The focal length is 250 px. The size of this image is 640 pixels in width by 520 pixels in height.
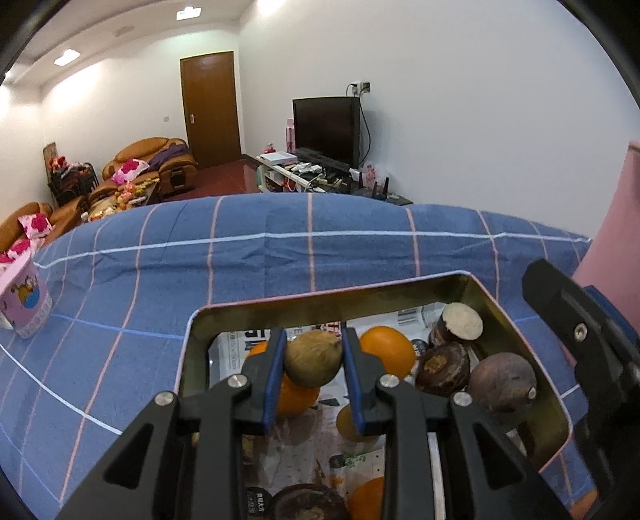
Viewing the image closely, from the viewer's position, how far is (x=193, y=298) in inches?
7.71

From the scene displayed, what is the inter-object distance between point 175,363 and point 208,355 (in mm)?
34

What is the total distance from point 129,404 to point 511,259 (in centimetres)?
35.6

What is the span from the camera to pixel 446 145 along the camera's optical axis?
896 mm

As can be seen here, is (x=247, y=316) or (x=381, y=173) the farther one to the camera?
(x=381, y=173)

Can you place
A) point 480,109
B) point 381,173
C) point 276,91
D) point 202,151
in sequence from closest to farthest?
point 480,109, point 381,173, point 276,91, point 202,151

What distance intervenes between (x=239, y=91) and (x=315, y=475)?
14.684ft

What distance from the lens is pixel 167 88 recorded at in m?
2.458

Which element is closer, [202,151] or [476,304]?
[476,304]

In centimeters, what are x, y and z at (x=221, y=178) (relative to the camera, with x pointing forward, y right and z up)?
(309.4, -127.8, 133.6)

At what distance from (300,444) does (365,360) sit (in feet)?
0.237

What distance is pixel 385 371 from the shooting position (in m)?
0.086

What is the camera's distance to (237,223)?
0.684 feet

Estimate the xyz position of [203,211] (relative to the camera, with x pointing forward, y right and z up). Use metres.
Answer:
(0.216, -0.106, 0.061)

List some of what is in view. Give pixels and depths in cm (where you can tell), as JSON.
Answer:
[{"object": "small brown round fruit", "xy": [314, 362], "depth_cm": 9.8}, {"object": "blue checked cloth", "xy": [159, 288], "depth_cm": 20.0}, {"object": "gold tin tray", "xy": [520, 336]}, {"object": "pink cartoon-print box", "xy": [25, 298]}]

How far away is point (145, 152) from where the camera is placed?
2.566 m

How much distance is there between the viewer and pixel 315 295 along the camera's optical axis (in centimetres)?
15.0

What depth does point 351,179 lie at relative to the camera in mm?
1308
